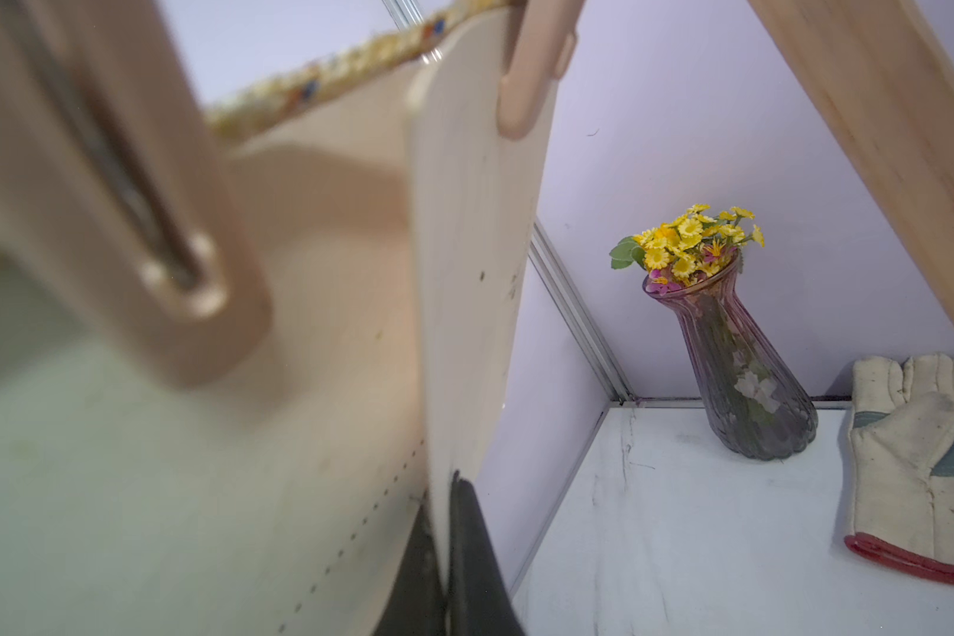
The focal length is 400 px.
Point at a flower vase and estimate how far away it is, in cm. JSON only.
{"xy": [760, 408], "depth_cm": 42.1}
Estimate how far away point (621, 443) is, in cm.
57.9
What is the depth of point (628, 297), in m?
0.61
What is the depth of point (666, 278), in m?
0.42
